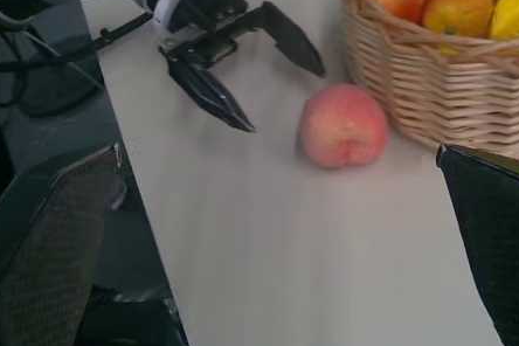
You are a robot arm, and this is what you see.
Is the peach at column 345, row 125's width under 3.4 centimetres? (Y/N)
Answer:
N
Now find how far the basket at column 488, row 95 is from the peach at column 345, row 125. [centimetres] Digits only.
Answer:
8.5
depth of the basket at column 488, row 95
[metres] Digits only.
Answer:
0.262
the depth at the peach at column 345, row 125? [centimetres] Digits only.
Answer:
30.0
